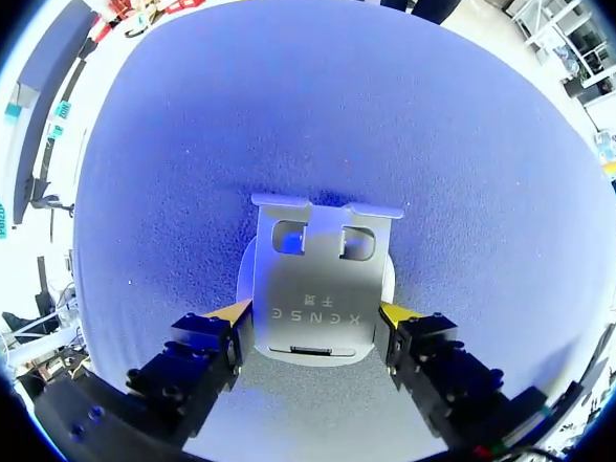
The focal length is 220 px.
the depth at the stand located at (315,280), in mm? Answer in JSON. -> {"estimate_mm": 91}
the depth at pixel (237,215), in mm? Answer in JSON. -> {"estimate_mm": 113}
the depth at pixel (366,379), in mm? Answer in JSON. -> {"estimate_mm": 114}
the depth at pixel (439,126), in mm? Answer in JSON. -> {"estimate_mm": 107}
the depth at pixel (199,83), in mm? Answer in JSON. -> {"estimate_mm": 112}
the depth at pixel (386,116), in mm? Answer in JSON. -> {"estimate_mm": 109}
